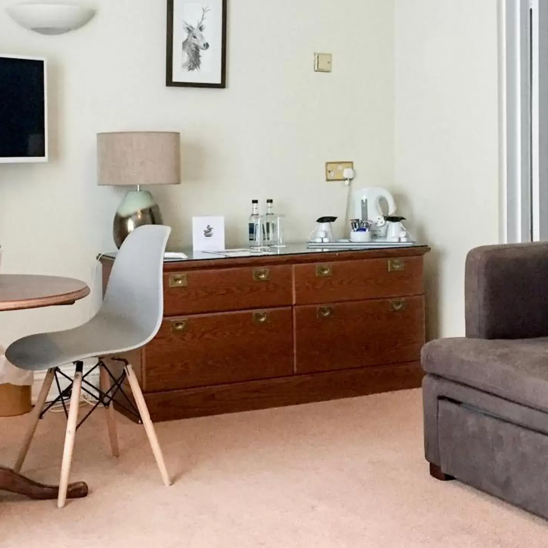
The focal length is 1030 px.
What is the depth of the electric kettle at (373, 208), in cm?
517.6
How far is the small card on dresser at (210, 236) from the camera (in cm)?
462.1
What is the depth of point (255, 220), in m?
4.809
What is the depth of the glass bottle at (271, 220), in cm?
484.4
